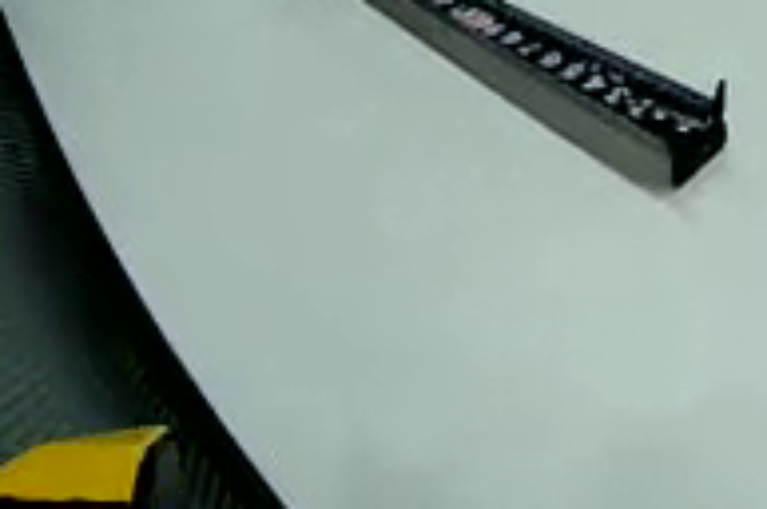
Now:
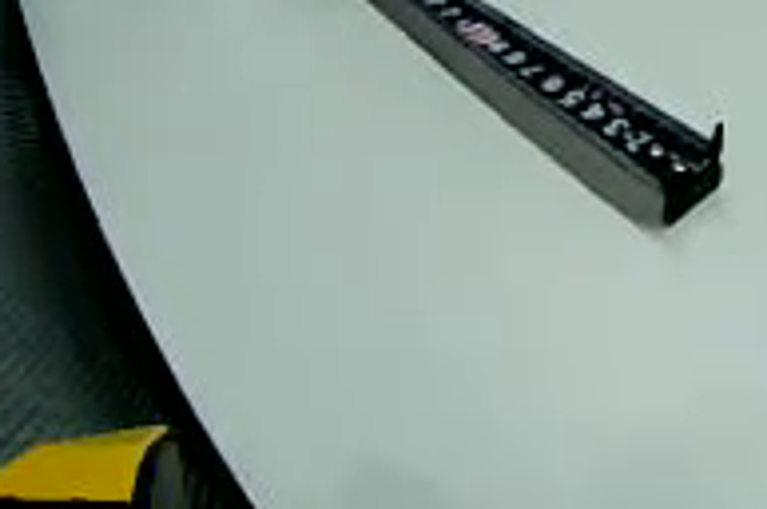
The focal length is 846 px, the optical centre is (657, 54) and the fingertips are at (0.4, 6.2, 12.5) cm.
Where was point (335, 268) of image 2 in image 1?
[343, 253]
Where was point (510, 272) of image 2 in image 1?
[520, 245]
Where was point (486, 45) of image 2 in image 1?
[482, 29]
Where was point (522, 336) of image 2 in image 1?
[536, 306]
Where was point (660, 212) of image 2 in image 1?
[667, 174]
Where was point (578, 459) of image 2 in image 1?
[599, 424]
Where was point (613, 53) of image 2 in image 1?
[608, 29]
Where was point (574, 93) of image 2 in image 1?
[573, 67]
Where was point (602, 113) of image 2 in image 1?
[603, 83]
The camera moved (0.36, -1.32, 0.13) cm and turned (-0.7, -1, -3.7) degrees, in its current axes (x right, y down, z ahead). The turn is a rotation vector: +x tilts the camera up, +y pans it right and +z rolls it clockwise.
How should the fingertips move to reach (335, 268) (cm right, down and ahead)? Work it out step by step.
In image 1: (343, 253)
Lens distortion: too large to triangulate
Depth ≈ 22.8 cm
Right of the camera ≈ -9.4 cm
Down from the camera ≈ 6.2 cm
Offset = (right, down, depth) − fingertips = (-9.4, 6.2, 22.8) − (0.4, 6.2, 12.5) = (-9.8, 0.0, 10.3) cm
Is that point where the fingertips would close? no
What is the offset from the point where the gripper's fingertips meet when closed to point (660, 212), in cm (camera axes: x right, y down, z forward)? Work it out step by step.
In image 1: (667, 174)
Lens distortion: small
Without the rotation = (667, 174) rotated by (0.7, 1, 3.7) degrees = (674, 164)
Shift in y = 164 − 212 = -48 px
Pixels from centre = 164 − 54 = 110 px
Depth = (focal length × move down − pixels from centre × move ahead) / shift = (846 × (-1.32) − 110 × 0.13) / (-48) = (-1116.72 − 14.3) / (-48) = -1131.02 / (-48) = 23.6 cm
Right of the camera = (x − centre x) × depth / focal length = (660 − 657) × 23.6 / 846 = 0.1 cm
Down from the camera = (y − centre y) × depth / focal length = (212 − 54) × 23.6 / 846 = 4.4 cm
Offset = (right, down, depth) − fingertips = (0.1, 4.4, 23.6) − (0.4, 6.2, 12.5) = (-0.3, -1.8, 11.1) cm
Is that point where the fingertips would close? no
